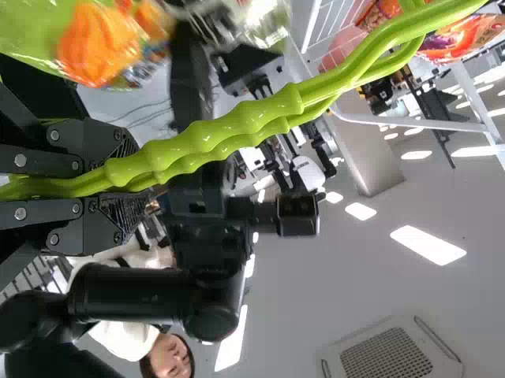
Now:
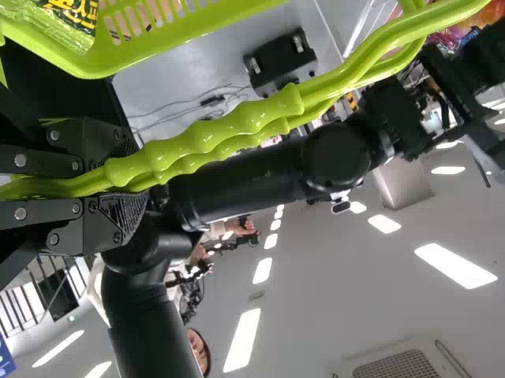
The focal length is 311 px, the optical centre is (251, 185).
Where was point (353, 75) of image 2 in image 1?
moved
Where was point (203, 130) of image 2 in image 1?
moved
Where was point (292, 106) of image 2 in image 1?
moved
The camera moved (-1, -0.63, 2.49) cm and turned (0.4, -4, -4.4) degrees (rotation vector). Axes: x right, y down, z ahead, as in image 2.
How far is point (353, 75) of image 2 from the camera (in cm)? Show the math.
In image 1: it moved, so can't triangulate
Depth ≈ 14.9 cm
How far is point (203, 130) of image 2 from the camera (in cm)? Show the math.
In image 1: it moved, so can't triangulate
Depth ≈ 14.4 cm
